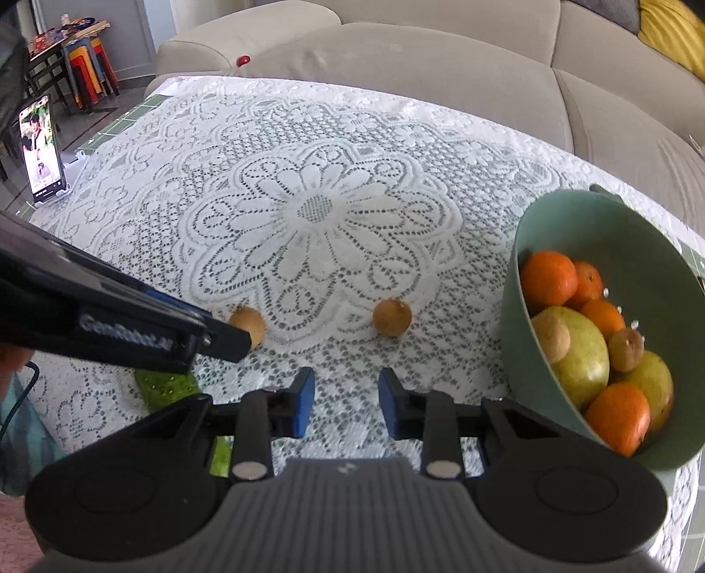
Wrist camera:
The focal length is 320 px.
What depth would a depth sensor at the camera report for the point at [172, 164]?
350 mm
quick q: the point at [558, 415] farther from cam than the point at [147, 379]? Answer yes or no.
no
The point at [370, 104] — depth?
420 mm
